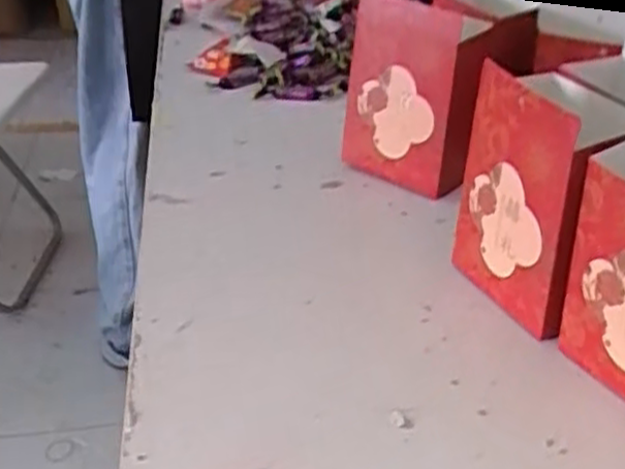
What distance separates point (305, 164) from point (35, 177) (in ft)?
5.901

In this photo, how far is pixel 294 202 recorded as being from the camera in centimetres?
63.5

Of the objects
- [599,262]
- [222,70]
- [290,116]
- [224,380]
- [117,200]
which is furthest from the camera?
[117,200]

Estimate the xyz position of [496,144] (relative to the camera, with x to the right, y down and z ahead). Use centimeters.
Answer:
(10.9, -5.3, 47.1)

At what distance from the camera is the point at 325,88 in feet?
2.628

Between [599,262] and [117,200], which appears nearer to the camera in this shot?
[599,262]

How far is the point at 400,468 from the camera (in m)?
0.398

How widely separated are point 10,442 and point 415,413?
1177 millimetres

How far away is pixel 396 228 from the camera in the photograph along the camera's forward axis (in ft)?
1.957

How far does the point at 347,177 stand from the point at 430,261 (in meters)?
0.140

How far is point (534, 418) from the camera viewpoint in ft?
1.414

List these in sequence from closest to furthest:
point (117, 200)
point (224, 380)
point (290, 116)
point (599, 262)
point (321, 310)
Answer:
point (599, 262) < point (224, 380) < point (321, 310) < point (290, 116) < point (117, 200)

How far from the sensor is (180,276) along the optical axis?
1.759 ft

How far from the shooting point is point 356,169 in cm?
66.0

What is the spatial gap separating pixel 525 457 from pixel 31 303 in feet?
4.924

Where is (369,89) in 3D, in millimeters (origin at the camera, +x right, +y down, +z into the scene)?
(45, -115, 633)

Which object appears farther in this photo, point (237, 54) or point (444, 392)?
point (237, 54)

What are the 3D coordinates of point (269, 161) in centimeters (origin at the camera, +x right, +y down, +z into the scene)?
(-3.6, -6.1, 67.8)

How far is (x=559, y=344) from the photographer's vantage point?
0.471 m

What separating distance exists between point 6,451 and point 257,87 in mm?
923

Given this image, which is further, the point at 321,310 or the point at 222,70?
the point at 222,70

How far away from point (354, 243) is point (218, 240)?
3.84 inches

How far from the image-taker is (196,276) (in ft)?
1.758
